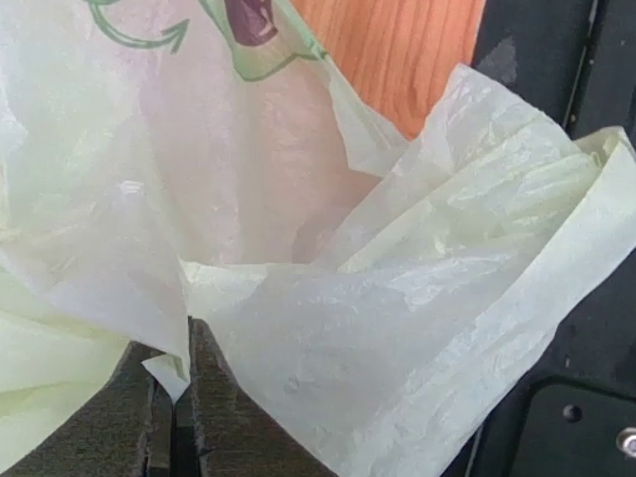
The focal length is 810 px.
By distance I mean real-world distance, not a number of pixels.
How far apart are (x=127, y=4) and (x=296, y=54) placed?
0.049m

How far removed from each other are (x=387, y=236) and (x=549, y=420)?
0.178 metres

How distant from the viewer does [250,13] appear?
22.0 cm

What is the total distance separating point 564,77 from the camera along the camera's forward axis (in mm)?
310

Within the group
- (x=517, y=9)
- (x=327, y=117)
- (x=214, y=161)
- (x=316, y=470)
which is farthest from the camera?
(x=517, y=9)

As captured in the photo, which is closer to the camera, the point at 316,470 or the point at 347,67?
the point at 316,470

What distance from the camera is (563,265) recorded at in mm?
162

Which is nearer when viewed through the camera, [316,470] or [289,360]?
[316,470]

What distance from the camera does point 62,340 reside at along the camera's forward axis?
0.157 m

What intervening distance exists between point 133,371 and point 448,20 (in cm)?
23.3

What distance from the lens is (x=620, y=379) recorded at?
0.310m

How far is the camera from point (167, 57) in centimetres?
20.6

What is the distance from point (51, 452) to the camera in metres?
0.083

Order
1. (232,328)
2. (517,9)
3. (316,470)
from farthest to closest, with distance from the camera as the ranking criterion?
(517,9) → (232,328) → (316,470)

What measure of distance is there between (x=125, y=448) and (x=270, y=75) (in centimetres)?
14.9

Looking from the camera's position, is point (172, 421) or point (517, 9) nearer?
point (172, 421)

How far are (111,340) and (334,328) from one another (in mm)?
44

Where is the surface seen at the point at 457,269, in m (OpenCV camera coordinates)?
(0.024, 0.006, 0.154)

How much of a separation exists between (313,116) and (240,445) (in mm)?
145

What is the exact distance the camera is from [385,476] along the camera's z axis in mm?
154

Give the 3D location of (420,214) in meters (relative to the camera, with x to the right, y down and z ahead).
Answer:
(0.018, -0.005, 0.160)

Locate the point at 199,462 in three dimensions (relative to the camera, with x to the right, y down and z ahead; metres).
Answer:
(-0.013, 0.024, 0.084)

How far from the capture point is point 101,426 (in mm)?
91
